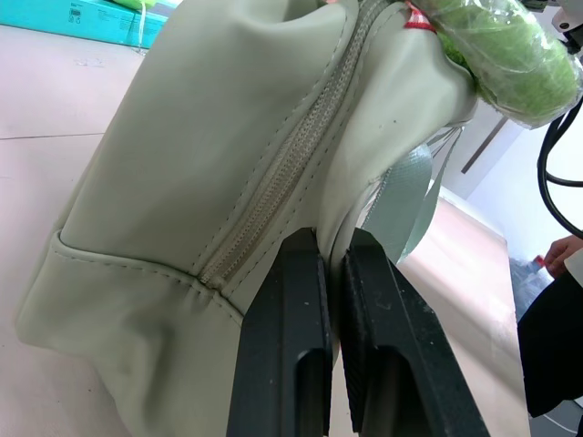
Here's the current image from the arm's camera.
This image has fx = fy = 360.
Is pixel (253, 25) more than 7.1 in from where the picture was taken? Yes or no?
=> no
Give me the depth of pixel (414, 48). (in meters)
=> 0.083 m
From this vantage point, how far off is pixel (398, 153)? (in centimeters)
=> 7.9 cm
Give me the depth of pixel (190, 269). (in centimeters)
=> 11.1 cm
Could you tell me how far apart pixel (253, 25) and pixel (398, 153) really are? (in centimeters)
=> 4.7 cm
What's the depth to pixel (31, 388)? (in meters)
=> 0.123 m
